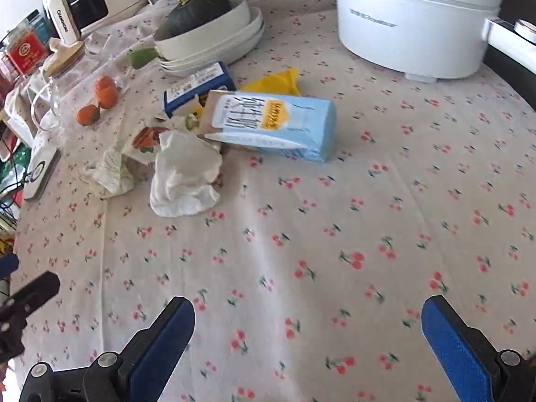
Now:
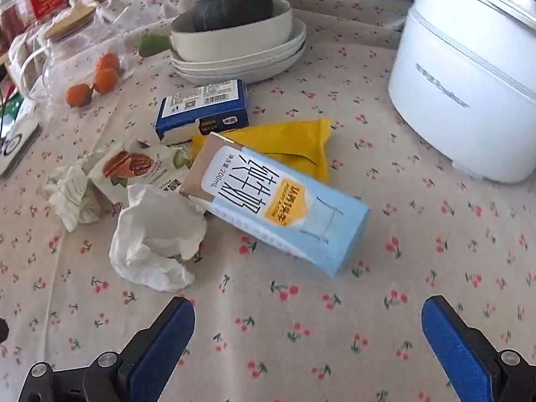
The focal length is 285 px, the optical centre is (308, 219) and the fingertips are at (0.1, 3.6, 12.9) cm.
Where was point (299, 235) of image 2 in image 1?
[288, 132]
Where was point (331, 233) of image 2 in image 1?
[309, 124]
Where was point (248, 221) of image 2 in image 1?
[250, 134]
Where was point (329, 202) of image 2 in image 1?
[302, 105]
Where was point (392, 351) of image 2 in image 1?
[386, 205]
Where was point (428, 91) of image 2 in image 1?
[364, 26]
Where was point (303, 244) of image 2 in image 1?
[292, 137]
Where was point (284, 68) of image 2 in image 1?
[252, 46]
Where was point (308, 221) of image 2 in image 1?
[291, 121]
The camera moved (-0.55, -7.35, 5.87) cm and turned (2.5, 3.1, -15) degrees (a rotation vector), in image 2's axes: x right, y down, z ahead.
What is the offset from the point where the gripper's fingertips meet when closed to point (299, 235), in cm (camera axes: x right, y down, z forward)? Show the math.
Same point in image 1: (288, 132)
Lens distortion: small
Corrected for the turn = (288, 132) rotated by (-2.5, -3.1, 15) degrees = (294, 141)
Shift in y = 141 - 235 = -94 px
Pixels from centre = 141 - 219 = -78 px
Depth = (focal length * move down - pixels from centre * move ahead) / shift = (285 * (-7.35) - (-78) * 5.87) / (-94) = (-2094.75 - (-457.86)) / (-94) = -1636.89 / (-94) = 17.4 cm
Right of the camera = (x - centre x) * depth / focal length = (299 - 308) * 17.4 / 285 = -0.5 cm
Down from the camera = (y - centre y) * depth / focal length = (235 - 219) * 17.4 / 285 = 1.0 cm
Offset = (right, down, depth) - fingertips = (-0.5, 1.0, 17.4) - (0.1, 3.6, 12.9) = (-0.6, -2.6, 4.5) cm
Between the fingers? no
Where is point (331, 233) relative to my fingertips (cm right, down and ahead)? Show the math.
Same point in image 1: (309, 124)
Lens distortion: small
Corrected for the turn = (309, 124) rotated by (-2.5, -3.1, 15) degrees = (316, 139)
Shift in y = 139 - 233 = -94 px
Pixels from centre = 139 - 219 = -80 px
Depth = (focal length * move down - pixels from centre * move ahead) / shift = (285 * (-7.35) - (-80) * 5.87) / (-94) = (-2094.75 - (-469.6)) / (-94) = -1625.15 / (-94) = 17.3 cm
Right of the camera = (x - centre x) * depth / focal length = (331 - 308) * 17.3 / 285 = 1.4 cm
Down from the camera = (y - centre y) * depth / focal length = (233 - 219) * 17.3 / 285 = 0.8 cm
Offset = (right, down, depth) - fingertips = (1.4, 0.8, 17.3) - (0.1, 3.6, 12.9) = (1.3, -2.8, 4.4) cm
Between the fingers? no
